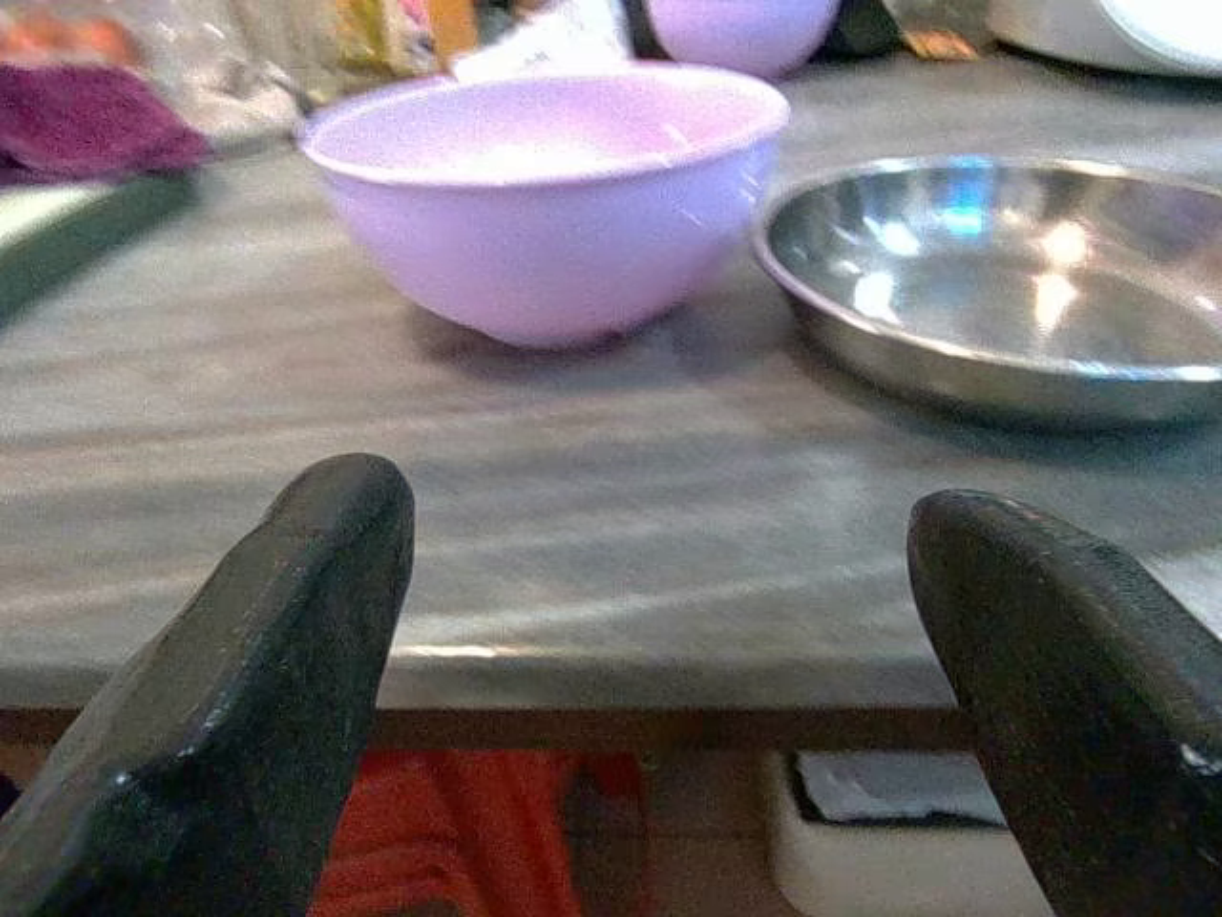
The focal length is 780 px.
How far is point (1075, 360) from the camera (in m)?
0.217
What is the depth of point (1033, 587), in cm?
7.4
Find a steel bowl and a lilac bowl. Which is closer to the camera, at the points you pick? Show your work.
Steel bowl: pixel (1003, 277), depth ≈ 24.9 cm
Lilac bowl: pixel (547, 190), depth ≈ 17.9 cm
Comparison: 17.9 < 24.9
Closer to the camera: lilac bowl
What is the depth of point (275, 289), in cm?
29.8
